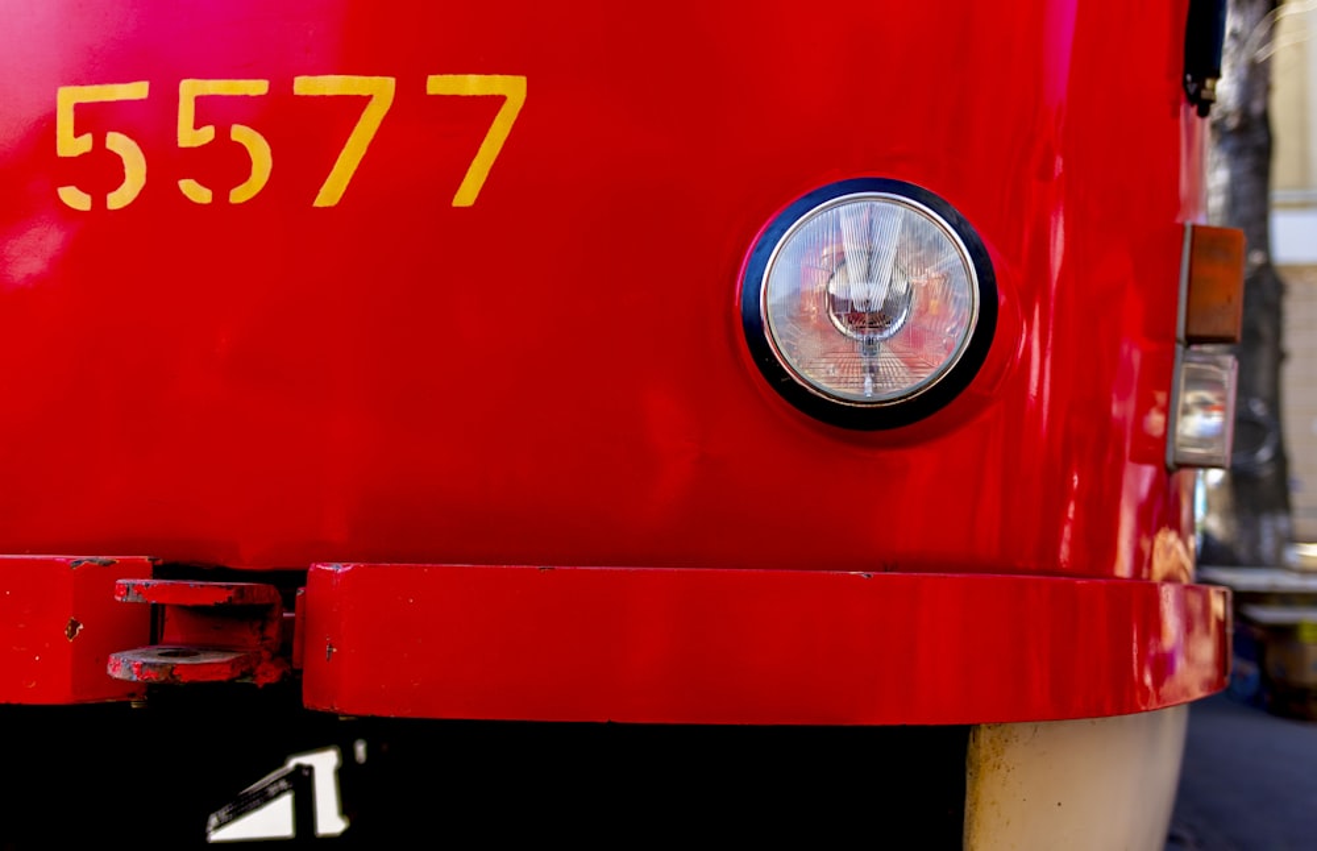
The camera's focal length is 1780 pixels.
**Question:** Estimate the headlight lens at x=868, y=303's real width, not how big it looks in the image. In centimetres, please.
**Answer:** 20.7 centimetres

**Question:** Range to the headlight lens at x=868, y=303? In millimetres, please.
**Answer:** 1450 millimetres

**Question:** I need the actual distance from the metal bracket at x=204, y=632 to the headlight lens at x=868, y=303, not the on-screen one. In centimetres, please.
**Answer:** 60.2 centimetres

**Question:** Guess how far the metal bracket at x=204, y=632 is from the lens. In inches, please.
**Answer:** 56.9 inches

